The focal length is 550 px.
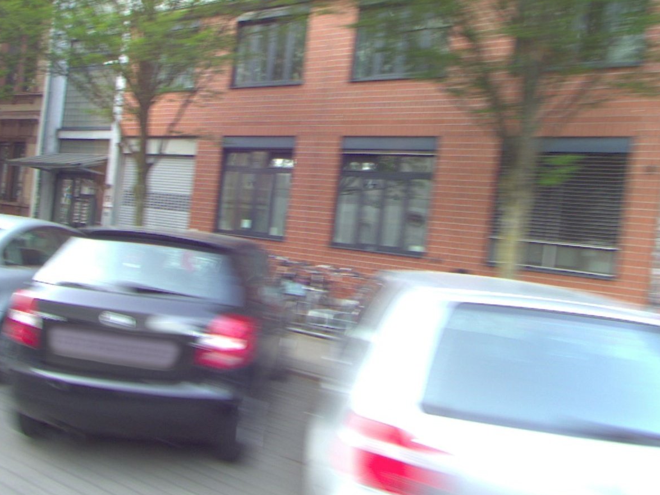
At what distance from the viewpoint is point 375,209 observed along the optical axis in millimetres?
15543

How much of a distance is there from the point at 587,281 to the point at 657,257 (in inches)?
46.4

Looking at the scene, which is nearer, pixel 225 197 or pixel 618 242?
pixel 618 242

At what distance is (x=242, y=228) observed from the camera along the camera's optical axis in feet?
55.0

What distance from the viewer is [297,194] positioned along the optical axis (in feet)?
44.6

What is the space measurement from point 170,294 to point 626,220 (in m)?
9.33

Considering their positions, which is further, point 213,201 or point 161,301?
point 213,201

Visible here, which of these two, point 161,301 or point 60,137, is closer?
point 161,301

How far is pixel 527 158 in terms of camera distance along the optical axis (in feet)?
24.4

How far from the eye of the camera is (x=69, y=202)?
762 inches

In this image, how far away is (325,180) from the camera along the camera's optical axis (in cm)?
1323

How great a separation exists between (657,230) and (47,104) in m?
18.0

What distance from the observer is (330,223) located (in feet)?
43.1

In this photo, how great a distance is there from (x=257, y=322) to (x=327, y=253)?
30.4ft

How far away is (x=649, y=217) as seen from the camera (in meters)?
10.0

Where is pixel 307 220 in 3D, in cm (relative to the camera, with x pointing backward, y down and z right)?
(-1340, -62, -56)

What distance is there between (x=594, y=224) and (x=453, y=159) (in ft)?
9.80

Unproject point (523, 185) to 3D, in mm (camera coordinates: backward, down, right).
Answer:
(-7569, -800, 2590)

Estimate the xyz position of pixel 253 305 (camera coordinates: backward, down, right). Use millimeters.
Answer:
(-3843, 393, -537)

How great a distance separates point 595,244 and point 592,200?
80cm

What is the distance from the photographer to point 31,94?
18.9m

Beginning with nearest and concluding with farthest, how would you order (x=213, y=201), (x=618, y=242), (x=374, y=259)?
(x=618, y=242) < (x=374, y=259) < (x=213, y=201)

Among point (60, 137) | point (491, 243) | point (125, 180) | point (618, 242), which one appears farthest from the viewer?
point (60, 137)
